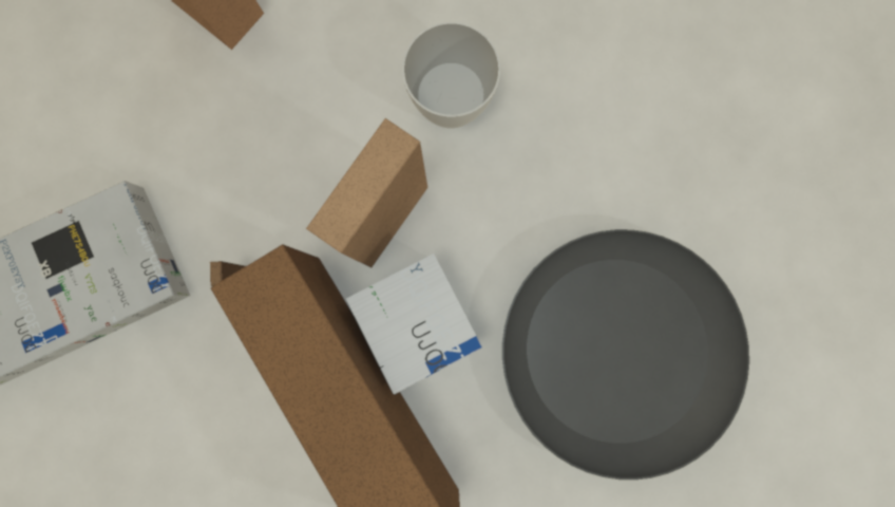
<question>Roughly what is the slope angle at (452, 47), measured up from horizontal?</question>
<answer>Approximately 80 deg.</answer>
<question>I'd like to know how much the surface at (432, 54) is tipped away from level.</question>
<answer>Approximately 79 deg.</answer>
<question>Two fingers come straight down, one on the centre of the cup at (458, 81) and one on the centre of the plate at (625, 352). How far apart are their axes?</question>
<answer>Approximately 0.23 metres.</answer>
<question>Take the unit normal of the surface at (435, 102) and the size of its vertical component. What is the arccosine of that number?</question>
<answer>Approximately 0 deg.</answer>
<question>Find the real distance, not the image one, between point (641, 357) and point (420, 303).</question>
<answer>Approximately 0.17 metres.</answer>
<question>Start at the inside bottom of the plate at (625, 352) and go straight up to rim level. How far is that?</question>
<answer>Approximately 0.02 metres.</answer>
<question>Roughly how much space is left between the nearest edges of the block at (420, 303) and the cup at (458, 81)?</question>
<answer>Approximately 0.09 metres.</answer>
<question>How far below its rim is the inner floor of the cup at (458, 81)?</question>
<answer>Approximately 0.05 metres.</answer>
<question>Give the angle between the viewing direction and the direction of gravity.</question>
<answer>Approximately 5 deg.</answer>
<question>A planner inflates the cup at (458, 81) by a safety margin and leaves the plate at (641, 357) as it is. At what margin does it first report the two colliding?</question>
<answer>Approximately 0.11 metres.</answer>
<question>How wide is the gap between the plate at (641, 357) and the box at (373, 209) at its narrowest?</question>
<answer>Approximately 0.10 metres.</answer>
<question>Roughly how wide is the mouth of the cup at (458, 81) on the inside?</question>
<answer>Approximately 0.06 metres.</answer>
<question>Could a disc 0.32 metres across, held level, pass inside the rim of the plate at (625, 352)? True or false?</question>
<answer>False.</answer>
